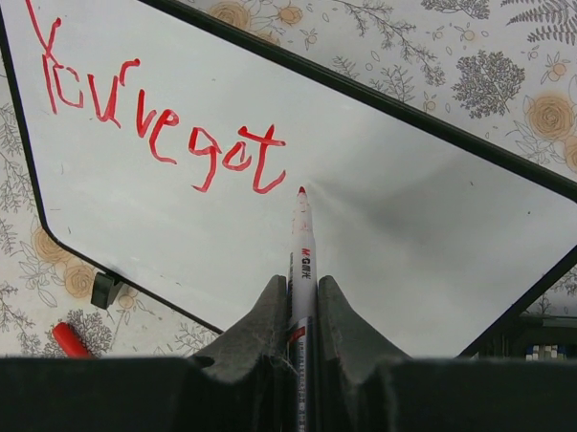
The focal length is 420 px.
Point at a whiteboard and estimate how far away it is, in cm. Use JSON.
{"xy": [449, 225], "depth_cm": 18.9}
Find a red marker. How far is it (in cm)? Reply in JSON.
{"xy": [69, 341], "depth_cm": 32.7}
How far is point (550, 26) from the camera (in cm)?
35.2
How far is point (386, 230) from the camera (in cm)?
20.3
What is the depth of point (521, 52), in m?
0.350
